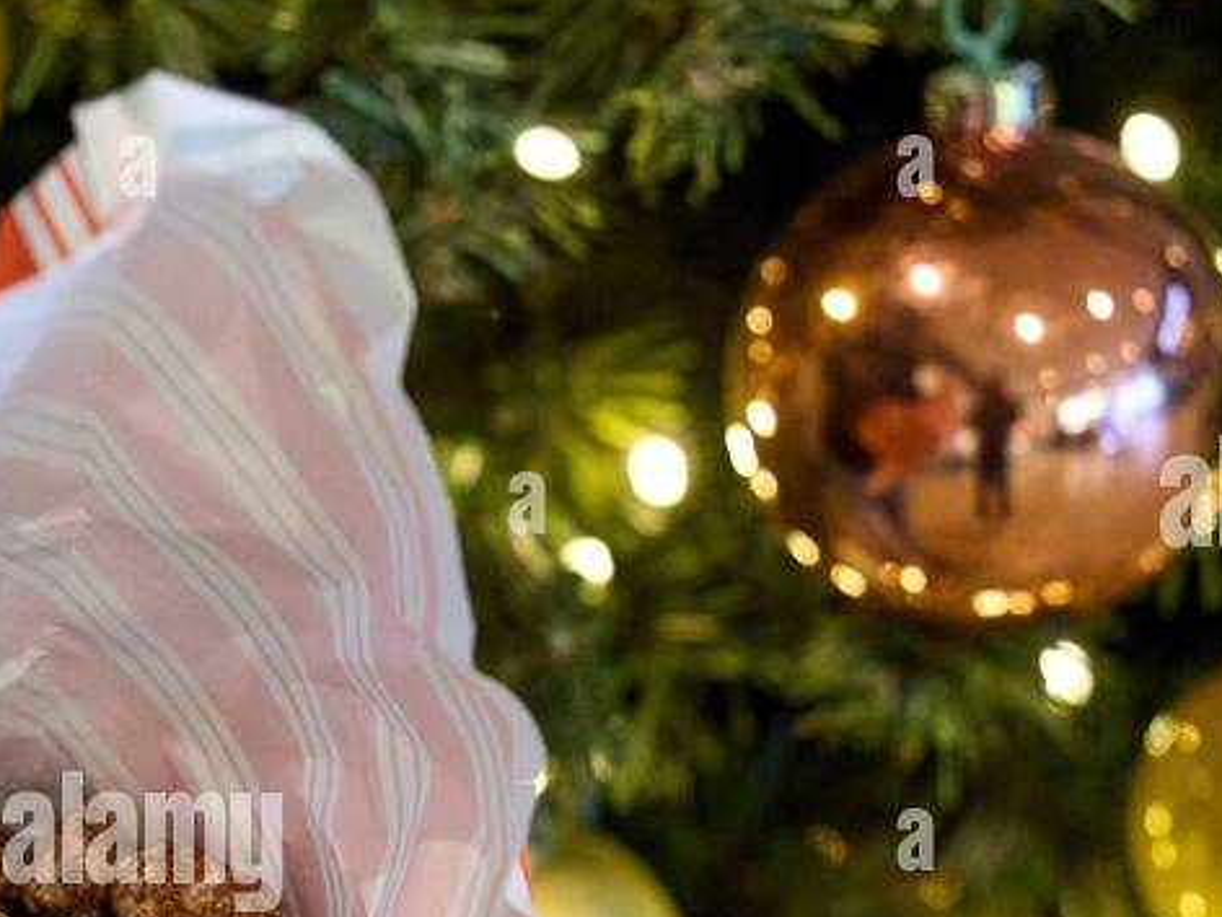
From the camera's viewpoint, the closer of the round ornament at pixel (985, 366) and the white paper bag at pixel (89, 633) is the white paper bag.
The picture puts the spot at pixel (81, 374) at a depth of sixty-two centimetres.
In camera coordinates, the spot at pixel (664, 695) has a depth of ninety-two centimetres.
